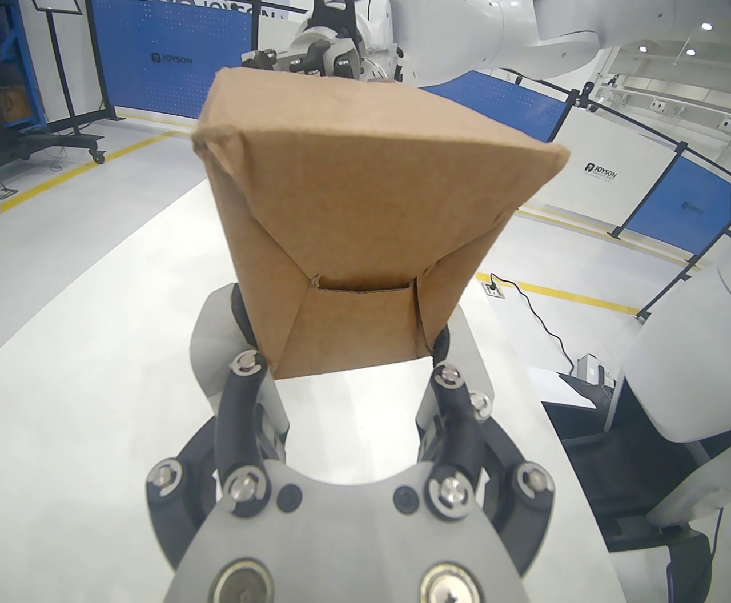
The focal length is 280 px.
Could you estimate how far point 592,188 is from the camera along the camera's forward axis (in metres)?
2.915

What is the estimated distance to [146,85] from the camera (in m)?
2.446

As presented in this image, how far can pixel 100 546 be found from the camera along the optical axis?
0.522ft

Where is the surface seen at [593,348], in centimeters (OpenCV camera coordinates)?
(141.4, 24.2, 151.3)

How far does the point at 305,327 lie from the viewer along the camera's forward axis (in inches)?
3.78

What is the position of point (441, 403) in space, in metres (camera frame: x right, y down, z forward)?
(0.028, 0.030, 0.083)

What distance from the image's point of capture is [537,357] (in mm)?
1371

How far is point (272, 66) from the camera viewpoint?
197mm

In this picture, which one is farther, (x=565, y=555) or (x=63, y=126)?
(x=63, y=126)

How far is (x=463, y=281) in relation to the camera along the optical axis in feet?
0.305

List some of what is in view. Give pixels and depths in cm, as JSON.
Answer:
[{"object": "carton", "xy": [353, 188], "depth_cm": 6.4}]

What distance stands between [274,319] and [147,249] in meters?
0.407

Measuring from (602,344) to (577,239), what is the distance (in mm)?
1786

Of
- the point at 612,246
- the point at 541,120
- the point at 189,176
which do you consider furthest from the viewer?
the point at 612,246

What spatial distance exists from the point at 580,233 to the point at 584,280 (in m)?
1.242

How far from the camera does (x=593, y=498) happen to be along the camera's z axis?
0.533m

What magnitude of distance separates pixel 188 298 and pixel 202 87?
318.3 cm

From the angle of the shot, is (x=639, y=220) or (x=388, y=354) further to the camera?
(x=639, y=220)
